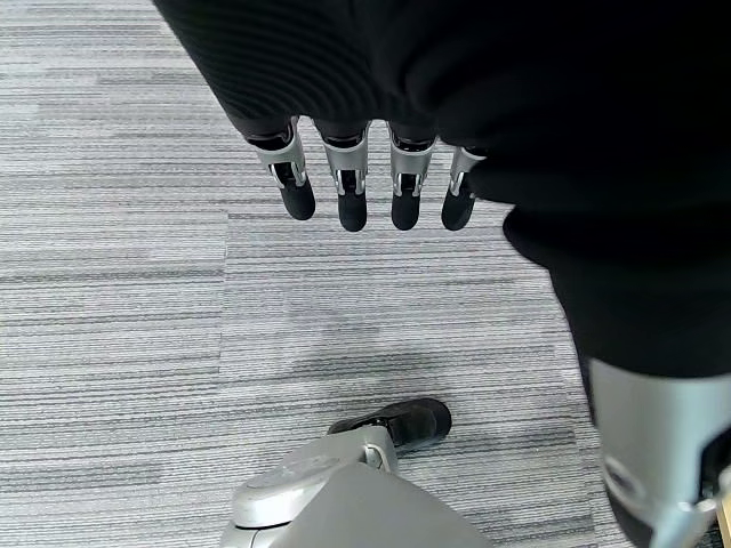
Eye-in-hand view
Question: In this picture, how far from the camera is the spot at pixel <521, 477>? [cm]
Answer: About 53.8 cm.

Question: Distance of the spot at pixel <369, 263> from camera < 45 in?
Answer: Yes.

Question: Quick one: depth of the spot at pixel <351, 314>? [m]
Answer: About 0.582 m.

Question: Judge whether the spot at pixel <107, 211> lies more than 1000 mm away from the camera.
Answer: No.

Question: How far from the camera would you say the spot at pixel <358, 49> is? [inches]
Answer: About 2.7 in.

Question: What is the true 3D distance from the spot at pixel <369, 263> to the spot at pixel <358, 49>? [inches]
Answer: About 21.4 in.

